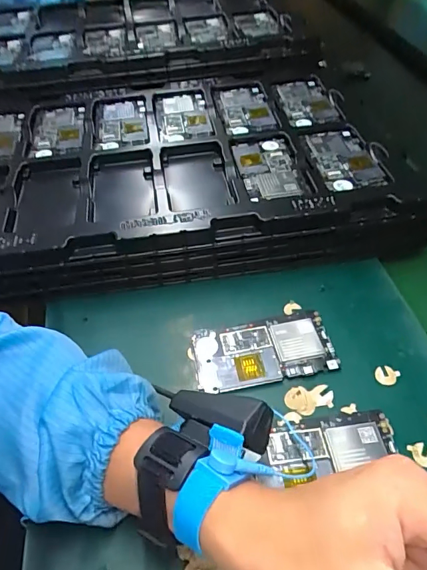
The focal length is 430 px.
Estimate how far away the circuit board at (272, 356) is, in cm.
38.8
